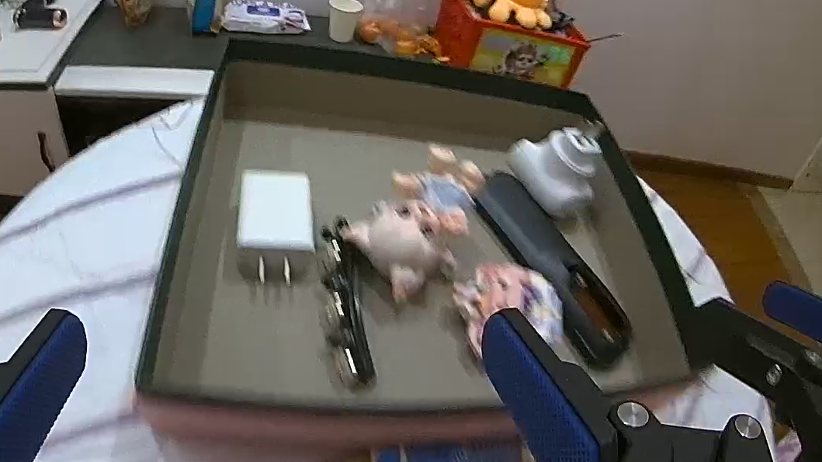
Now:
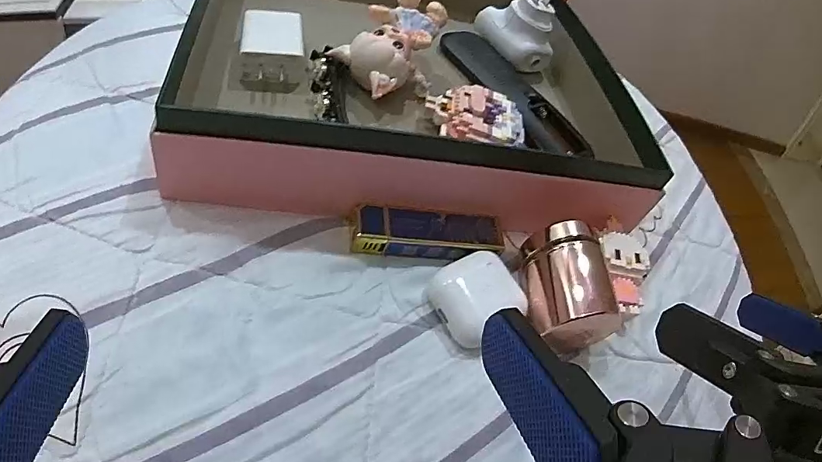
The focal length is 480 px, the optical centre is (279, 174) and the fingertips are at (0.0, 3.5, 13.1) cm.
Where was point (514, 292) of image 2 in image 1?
out of view
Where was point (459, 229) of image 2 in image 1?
[482, 460]
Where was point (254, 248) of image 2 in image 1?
out of view
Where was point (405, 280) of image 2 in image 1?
out of view
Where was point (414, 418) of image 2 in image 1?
out of view
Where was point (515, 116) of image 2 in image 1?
[555, 308]
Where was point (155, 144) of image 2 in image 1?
[141, 399]
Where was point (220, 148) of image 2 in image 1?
[217, 413]
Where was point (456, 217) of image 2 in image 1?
[479, 444]
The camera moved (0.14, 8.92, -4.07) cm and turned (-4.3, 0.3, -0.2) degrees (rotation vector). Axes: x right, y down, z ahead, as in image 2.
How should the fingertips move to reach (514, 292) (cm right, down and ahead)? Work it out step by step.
In image 1: out of view, so can't triangulate
Depth ~ 20.0 cm
Right of the camera ~ 10.9 cm
Down from the camera ~ 5.5 cm
From the fingertips = (right, down, depth) - fingertips = (10.9, 5.5, 20.0) - (0.0, 3.5, 13.1) = (10.9, 2.0, 6.9) cm
Between the fingers? no
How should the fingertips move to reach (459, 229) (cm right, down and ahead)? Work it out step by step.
In image 1: (482, 460)
Lens distortion: too large to triangulate
Depth ~ 22.7 cm
Right of the camera ~ 9.0 cm
Down from the camera ~ 2.7 cm
From the fingertips = (right, down, depth) - fingertips = (9.0, 2.7, 22.7) - (0.0, 3.5, 13.1) = (9.0, -0.8, 9.6) cm
Between the fingers? no
